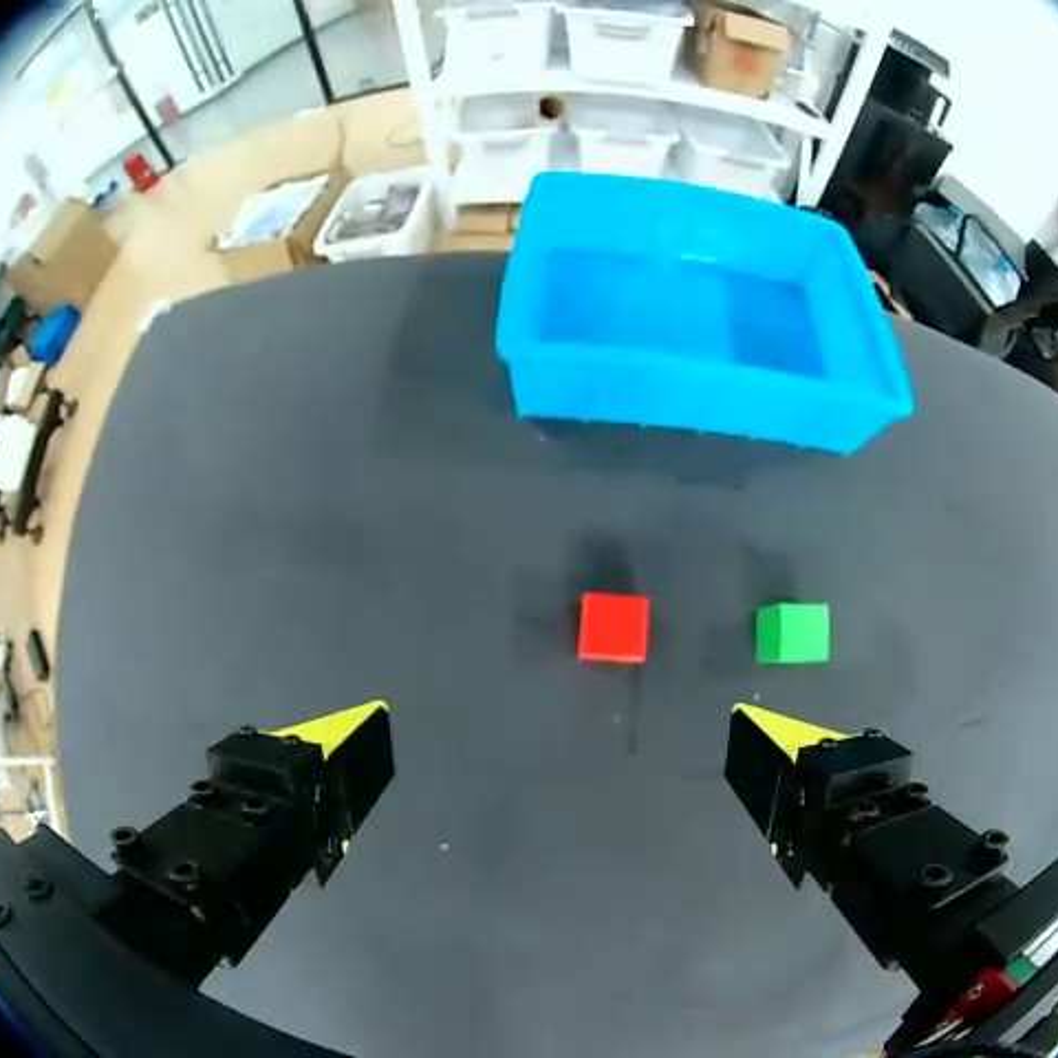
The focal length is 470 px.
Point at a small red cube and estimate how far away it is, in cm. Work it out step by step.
Location: (611, 618)
Endpoints: (581, 626), (647, 631)
Apparent size = √((647 - 581)² + (631 - 626)²) = 66 px
Actual size ≈ 3.1 cm
Distance = focal length · actual size / apparent size = 470 · 3.1 / 66 = 22.1 cm
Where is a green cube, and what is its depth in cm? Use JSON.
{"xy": [792, 629], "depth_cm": 20.9}
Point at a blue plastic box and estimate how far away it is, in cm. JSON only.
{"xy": [664, 303], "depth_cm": 28.9}
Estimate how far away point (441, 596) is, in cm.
24.0
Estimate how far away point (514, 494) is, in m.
0.255
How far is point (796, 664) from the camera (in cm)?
23.3
